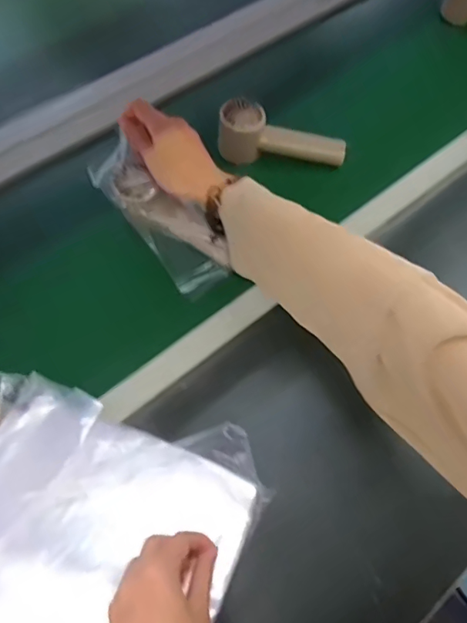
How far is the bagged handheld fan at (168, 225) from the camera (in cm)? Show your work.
Edges: (112, 151), (218, 282)
Physical size ≈ 18.4 cm
Size in the image = √((218 - 112)² + (282 - 151)²) = 169 px
Focal length ≈ 490 px
Distance from the camera = focal length × physical size / size in the image = 490 × 18.4 / 169 = 53.3 cm
